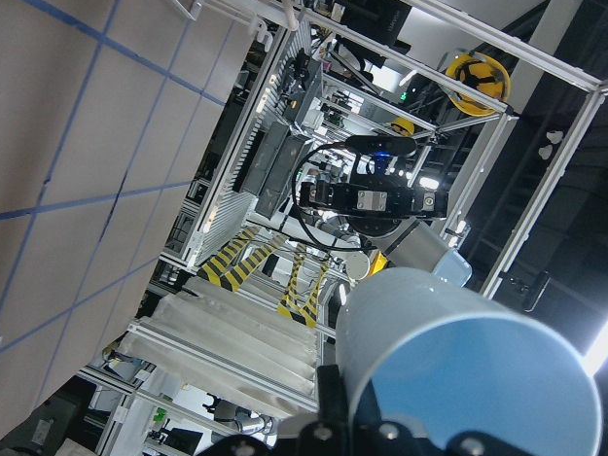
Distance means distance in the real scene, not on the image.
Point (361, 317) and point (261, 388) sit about 1824 mm from each other.
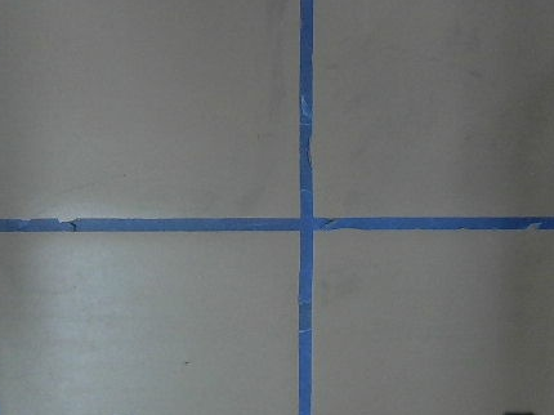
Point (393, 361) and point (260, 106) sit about 226 mm from each other.
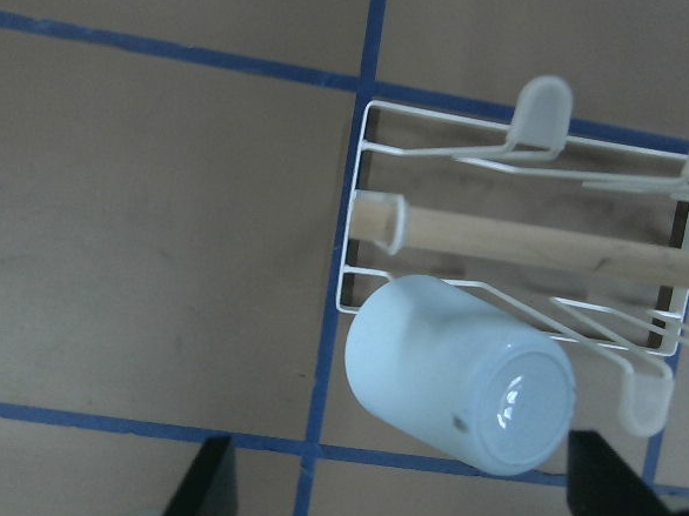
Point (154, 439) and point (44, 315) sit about 104 mm from each other.
